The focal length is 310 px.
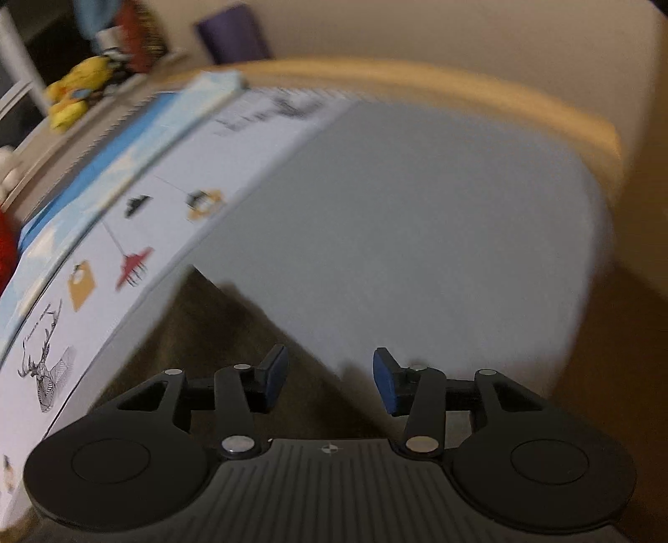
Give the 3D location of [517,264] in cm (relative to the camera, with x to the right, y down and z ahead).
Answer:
(15.7, -1.4, 22.9)

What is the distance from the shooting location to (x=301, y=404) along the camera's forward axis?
0.209 meters

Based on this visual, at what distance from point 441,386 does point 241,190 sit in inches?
14.31

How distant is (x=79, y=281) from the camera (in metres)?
0.401

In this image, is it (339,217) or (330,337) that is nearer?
(330,337)

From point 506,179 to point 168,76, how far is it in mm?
1371

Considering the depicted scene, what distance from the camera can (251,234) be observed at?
1.074 ft

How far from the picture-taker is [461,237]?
0.847 feet

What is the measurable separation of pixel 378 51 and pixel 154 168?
68.9 centimetres

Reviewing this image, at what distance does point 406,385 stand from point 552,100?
17.03 inches

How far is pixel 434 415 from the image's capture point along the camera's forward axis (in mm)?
68

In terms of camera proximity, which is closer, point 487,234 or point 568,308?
point 568,308

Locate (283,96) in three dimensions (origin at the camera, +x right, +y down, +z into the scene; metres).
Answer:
(-0.091, -0.354, 0.521)

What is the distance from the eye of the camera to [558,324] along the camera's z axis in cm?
19.3

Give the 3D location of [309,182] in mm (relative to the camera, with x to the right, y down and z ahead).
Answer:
(-24, -113, 349)

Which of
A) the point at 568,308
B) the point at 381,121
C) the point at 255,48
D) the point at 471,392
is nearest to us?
the point at 471,392

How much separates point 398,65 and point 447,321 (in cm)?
41.1

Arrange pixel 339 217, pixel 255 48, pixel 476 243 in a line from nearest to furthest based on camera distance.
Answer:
pixel 476 243 → pixel 339 217 → pixel 255 48

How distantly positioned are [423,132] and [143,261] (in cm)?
40.4

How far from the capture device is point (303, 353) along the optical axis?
23.9cm

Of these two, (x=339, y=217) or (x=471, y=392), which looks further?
(x=339, y=217)

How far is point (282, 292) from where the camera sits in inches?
10.85

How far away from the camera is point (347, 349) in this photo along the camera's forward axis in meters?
0.231
